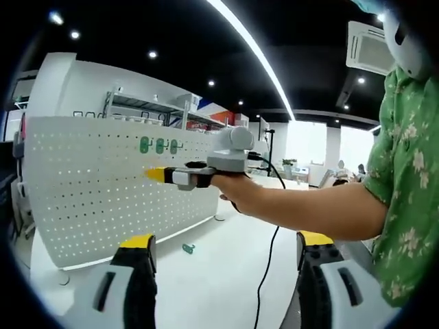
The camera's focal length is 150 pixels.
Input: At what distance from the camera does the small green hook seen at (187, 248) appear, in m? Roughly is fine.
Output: approx. 0.39 m
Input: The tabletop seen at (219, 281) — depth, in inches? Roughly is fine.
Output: approx. 11 in
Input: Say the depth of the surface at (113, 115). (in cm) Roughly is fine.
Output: approx. 153 cm
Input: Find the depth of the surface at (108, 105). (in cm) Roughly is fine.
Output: approx. 136 cm
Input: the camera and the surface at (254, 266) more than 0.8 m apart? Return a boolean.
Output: false
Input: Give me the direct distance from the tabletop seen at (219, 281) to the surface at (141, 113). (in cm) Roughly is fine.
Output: approx. 302 cm
